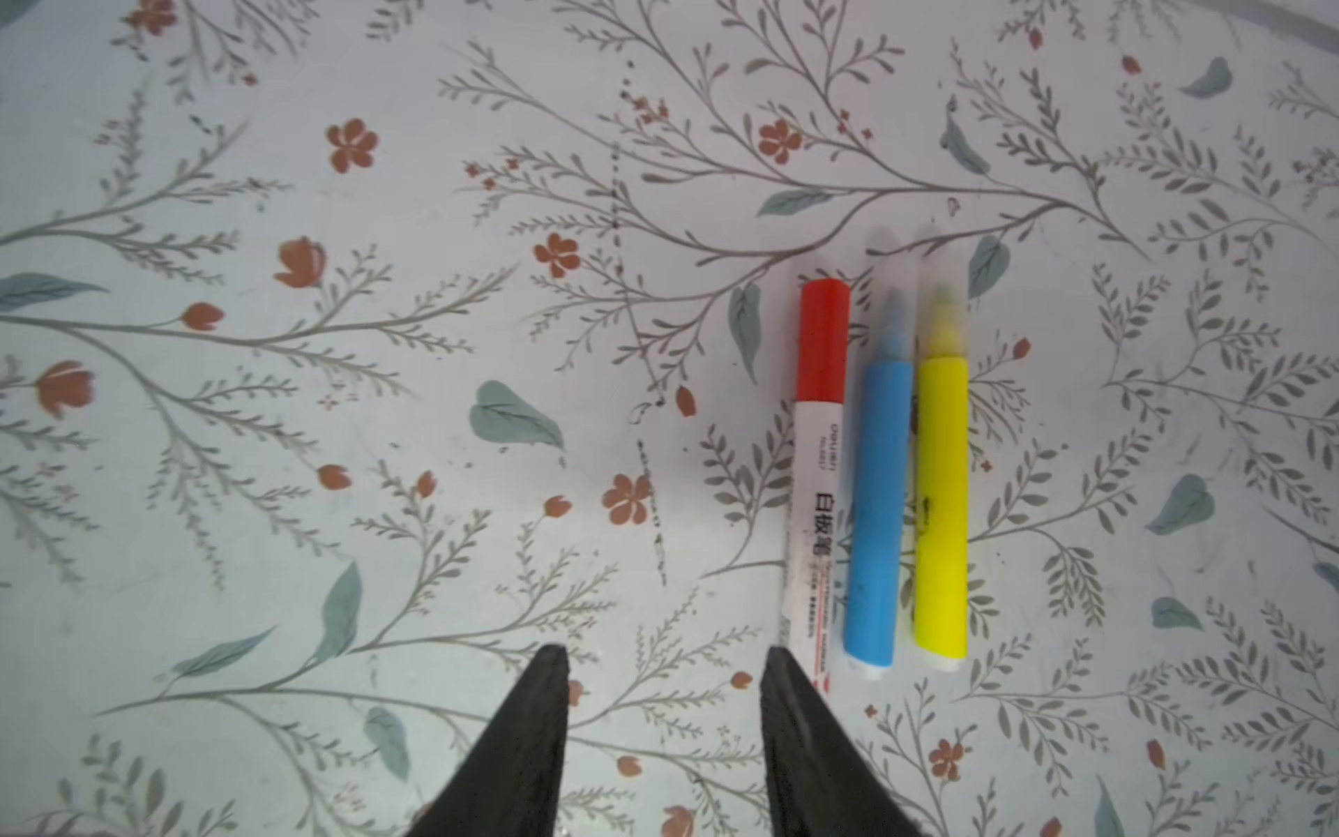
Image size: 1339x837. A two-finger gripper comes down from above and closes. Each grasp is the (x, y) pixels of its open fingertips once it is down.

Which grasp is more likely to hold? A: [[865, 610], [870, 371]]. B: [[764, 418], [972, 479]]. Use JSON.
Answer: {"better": "B", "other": "too_narrow"}

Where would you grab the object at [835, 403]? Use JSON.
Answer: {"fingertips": [[757, 459], [974, 474]]}

